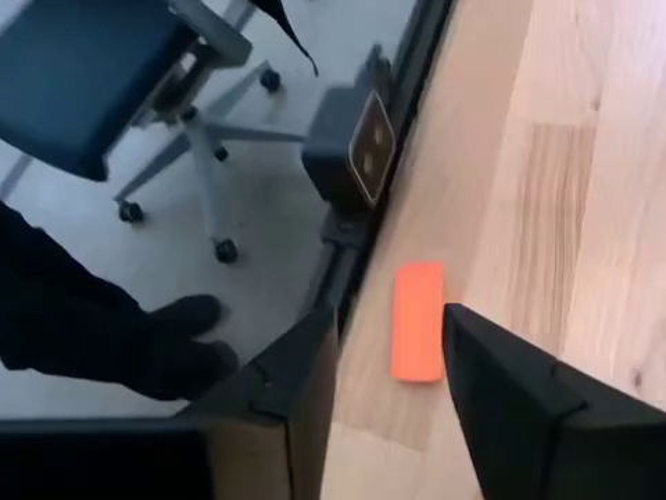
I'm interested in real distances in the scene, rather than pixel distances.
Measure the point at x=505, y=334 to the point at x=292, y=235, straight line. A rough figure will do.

The real-world distance between the point at x=505, y=334 and the point at x=292, y=235 is approximately 49 in.

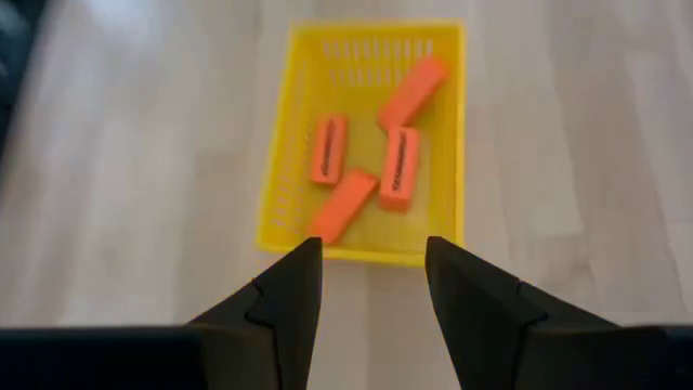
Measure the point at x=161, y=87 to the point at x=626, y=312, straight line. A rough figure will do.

The real-world distance between the point at x=161, y=87 and the point at x=626, y=312 is approximately 15 in.

